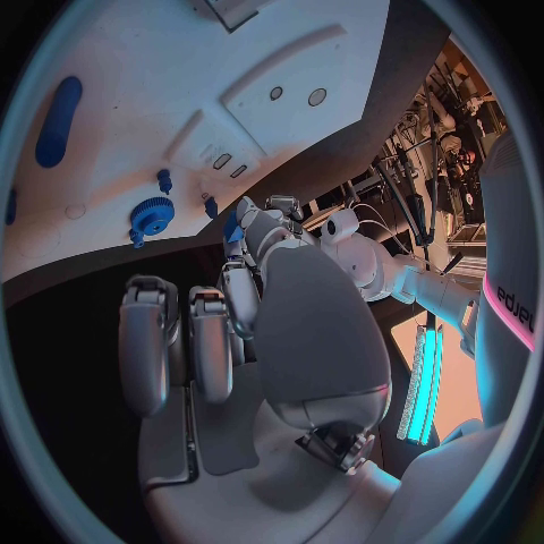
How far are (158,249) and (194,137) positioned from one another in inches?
10.85

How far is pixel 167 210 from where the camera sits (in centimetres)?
16.6

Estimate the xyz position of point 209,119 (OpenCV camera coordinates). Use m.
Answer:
(-0.050, -0.102, 0.097)

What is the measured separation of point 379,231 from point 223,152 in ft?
4.90

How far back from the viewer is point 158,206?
149 millimetres

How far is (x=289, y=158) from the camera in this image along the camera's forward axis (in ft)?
0.73

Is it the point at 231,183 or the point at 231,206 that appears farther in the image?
the point at 231,206

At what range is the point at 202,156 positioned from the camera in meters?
0.13

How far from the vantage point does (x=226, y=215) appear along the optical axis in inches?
13.25

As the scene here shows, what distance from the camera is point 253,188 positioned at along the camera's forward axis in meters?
0.28

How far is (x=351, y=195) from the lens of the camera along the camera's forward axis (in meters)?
1.10

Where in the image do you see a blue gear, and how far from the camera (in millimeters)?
[150, 214], 150 millimeters

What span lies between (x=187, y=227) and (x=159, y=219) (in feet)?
0.39

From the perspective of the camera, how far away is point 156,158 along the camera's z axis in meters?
0.10

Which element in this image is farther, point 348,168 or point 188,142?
point 348,168

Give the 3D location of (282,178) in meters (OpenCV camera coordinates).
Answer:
(0.030, -0.157, 0.296)

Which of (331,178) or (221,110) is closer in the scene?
(221,110)

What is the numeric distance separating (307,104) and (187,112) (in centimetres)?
11.7
